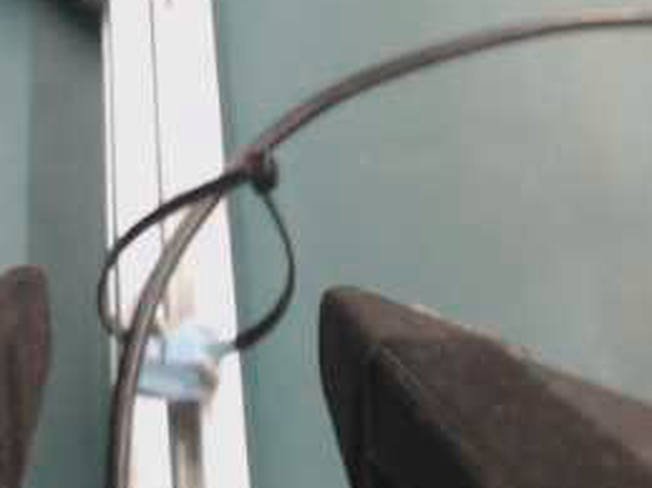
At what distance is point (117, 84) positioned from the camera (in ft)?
1.487

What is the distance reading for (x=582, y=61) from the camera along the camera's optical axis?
53.1cm

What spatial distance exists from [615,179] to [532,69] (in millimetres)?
48

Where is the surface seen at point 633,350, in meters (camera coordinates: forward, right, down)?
(0.462, 0.086, 0.030)

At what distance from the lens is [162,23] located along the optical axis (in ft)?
1.553

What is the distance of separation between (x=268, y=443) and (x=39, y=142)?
0.117m

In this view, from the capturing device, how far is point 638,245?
488 millimetres

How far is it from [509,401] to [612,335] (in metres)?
0.364

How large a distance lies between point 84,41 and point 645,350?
19.1 centimetres

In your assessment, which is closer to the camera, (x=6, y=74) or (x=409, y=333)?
(x=409, y=333)

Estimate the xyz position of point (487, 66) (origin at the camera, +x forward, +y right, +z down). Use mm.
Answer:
(521, 51, -57)

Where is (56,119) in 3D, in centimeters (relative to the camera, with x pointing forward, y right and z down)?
(47.2, -8.0, -3.7)

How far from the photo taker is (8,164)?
457 mm

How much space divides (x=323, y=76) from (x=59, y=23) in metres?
0.084

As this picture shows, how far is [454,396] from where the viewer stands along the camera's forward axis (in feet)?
0.360

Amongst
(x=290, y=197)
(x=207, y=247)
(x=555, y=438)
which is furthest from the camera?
(x=290, y=197)

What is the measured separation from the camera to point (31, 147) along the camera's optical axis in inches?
18.22

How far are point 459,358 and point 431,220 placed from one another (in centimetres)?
35.8

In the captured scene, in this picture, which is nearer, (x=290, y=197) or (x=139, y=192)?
(x=139, y=192)

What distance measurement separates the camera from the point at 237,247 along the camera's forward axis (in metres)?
0.454

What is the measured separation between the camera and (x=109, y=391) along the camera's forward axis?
0.417m

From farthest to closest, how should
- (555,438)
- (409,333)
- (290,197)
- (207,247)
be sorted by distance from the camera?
(290,197)
(207,247)
(409,333)
(555,438)
